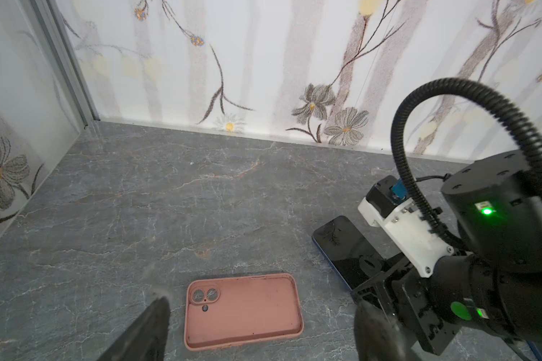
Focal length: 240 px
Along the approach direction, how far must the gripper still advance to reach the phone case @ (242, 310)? ~0.148 m
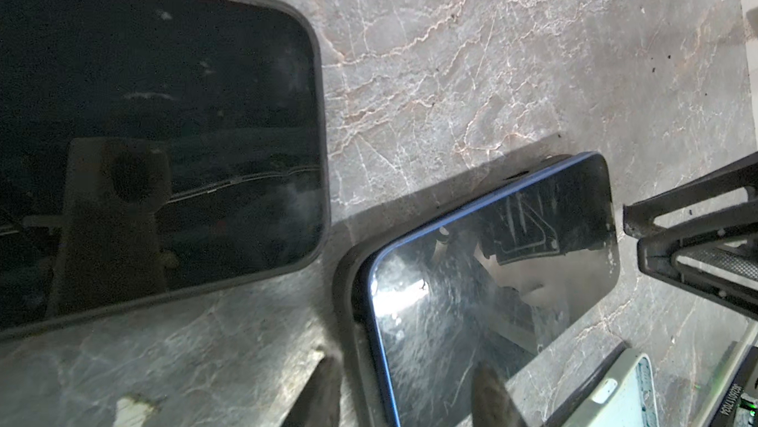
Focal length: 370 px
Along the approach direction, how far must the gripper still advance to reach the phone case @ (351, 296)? ~0.027 m
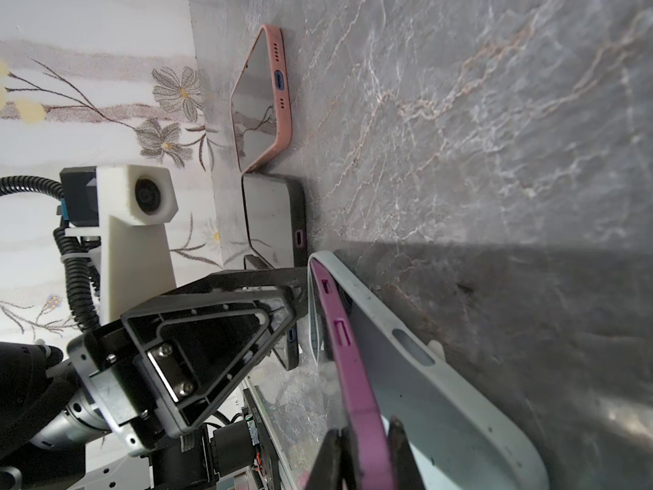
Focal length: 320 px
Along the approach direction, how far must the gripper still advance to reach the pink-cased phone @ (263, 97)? ~0.197 m
